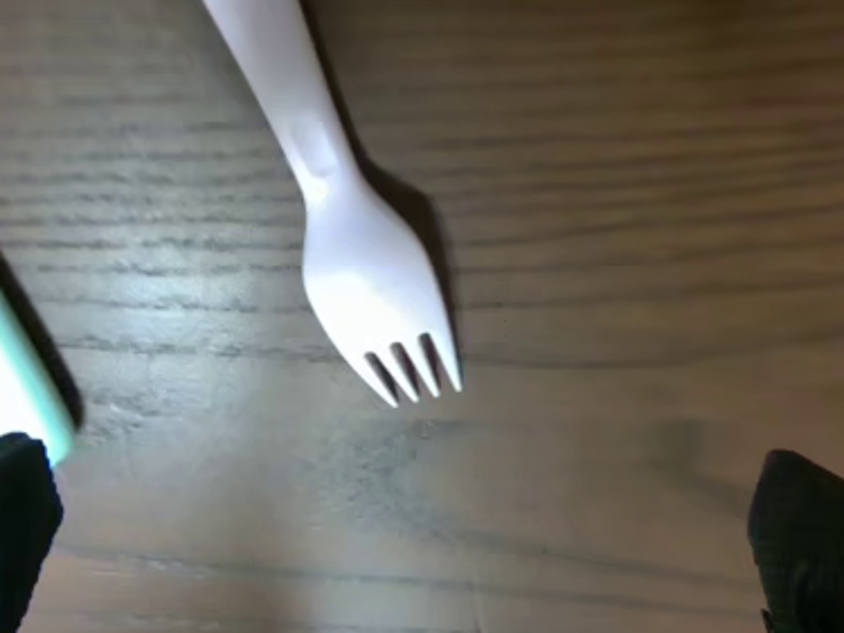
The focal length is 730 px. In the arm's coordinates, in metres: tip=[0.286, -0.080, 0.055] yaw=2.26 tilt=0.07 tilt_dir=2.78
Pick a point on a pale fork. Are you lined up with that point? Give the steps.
Pale fork: pixel (370, 282)
Where the gripper would land: (376, 295)
Error right in the picture ≈ -0.002 m
Error up in the picture ≈ 0.003 m
Picture right, in the arm's axes = (cos(yaw), sin(yaw)) = (cos(2.26), sin(2.26)) = (-0.636, 0.772)
Picture up, in the arm's axes = (-sin(yaw), cos(yaw)) = (-0.772, -0.636)
Move = error right × picture right + error up × picture up = -0.002 × (-0.636, 0.772) + 0.003 × (-0.772, -0.636) = (-0.001, -0.003) m
Target = tip + move = (0.286, -0.080) + (-0.001, -0.003) = (0.285, -0.083) m
Length of the move = √((-0.001)² + (-0.003)²) = 0.003 m
Lined up (within 0.02 m)? 0.003 < 0.02, so yes
